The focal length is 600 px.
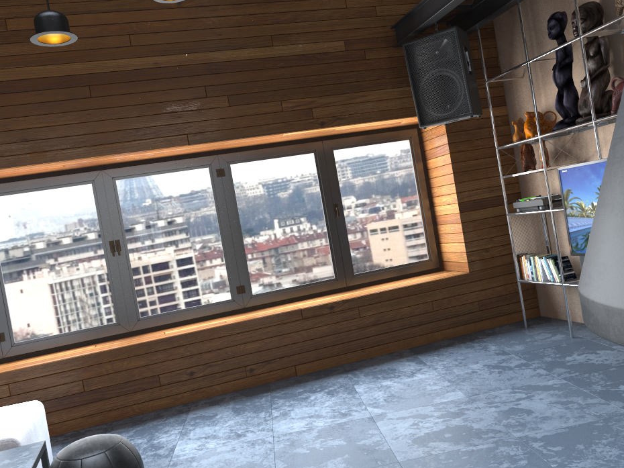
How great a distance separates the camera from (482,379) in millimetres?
3925

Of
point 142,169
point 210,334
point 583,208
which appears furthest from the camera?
point 142,169

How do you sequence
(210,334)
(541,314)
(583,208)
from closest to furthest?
(583,208)
(210,334)
(541,314)

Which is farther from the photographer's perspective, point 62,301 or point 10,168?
point 62,301

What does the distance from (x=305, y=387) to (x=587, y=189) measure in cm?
243

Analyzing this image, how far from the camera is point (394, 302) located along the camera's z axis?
16.6 feet

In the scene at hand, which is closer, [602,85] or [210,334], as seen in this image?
[602,85]

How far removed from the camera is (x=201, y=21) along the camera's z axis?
15.3ft

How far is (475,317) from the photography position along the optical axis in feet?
17.3

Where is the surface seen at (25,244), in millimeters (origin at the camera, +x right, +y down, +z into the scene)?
(-2266, 80, 4709)

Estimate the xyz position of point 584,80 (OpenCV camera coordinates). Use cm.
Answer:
(189, -107, 414)

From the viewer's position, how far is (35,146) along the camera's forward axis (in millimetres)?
4309

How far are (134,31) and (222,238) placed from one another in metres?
1.78

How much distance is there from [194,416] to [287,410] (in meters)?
0.70

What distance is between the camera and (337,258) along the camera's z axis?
5.41 m

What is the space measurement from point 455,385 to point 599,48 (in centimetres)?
252

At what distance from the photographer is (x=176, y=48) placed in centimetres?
461

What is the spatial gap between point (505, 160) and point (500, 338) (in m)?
1.63

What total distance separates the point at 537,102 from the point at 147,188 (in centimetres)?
336

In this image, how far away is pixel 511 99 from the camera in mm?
5350

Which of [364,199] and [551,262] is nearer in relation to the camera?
[551,262]

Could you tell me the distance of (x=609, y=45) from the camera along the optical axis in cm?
422

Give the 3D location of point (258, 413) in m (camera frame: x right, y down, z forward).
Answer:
(-0.36, 1.21, 4.01)
